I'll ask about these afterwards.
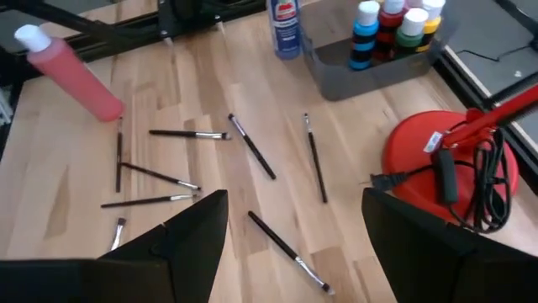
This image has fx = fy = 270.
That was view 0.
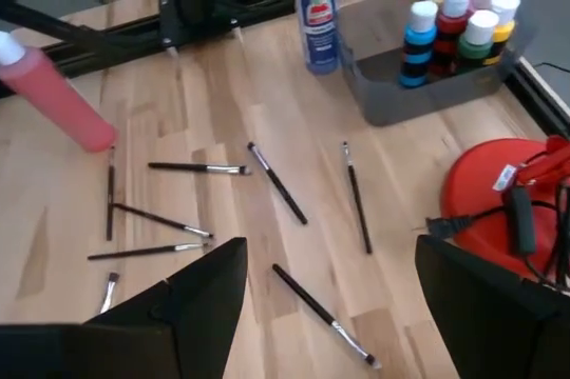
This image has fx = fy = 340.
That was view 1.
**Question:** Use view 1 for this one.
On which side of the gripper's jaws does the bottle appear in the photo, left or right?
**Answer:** Left.

